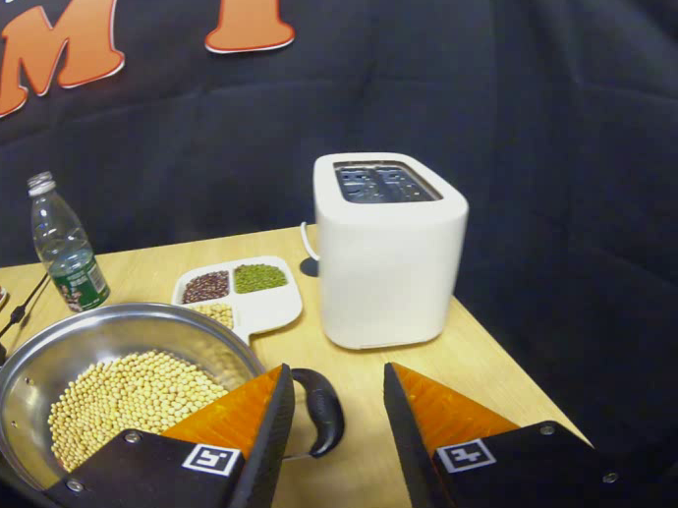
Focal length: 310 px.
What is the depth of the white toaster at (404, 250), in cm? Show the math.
Real size ≈ 11.1 cm
Endpoints: (317, 252), (462, 250)
Size in the image = √((462 - 317)² + (252 - 250)²) = 145 px
Depth = focal length · real size / size in the image = 310 · 11.1 / 145 = 23.7 cm
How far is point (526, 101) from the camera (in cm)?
51.1
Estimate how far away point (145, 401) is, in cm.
18.9
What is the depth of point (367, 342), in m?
0.26
